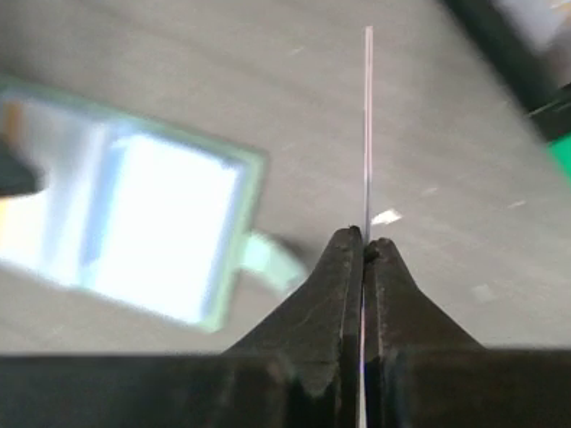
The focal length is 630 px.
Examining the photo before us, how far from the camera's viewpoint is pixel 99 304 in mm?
382

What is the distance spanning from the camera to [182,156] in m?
0.339

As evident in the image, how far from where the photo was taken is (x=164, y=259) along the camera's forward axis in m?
0.357

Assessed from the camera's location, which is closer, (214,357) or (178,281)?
(214,357)

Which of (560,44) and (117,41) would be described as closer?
(560,44)

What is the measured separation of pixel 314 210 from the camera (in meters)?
0.333

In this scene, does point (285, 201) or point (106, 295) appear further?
point (106, 295)

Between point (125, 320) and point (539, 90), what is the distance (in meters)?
0.261

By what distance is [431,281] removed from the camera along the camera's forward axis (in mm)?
326

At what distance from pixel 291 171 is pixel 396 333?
0.249 meters

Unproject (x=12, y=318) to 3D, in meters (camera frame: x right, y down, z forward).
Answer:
(-0.159, 0.061, 0.399)

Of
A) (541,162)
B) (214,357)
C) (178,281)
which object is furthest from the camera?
(178,281)

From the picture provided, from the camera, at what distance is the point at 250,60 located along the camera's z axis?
323 mm

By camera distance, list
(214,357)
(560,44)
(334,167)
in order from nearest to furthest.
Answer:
(214,357), (560,44), (334,167)

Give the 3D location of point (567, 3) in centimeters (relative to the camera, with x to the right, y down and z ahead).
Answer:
(13.0, -9.7, 26.8)

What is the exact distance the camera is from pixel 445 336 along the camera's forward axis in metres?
0.083

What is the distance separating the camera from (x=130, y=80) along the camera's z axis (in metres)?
0.343

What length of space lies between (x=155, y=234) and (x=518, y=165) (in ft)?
0.644

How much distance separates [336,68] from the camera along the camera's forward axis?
313 millimetres

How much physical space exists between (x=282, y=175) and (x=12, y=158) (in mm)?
128

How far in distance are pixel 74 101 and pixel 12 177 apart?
6.0 cm

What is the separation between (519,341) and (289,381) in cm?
31.2

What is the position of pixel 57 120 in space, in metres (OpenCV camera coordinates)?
(-0.123, -0.051, 0.359)
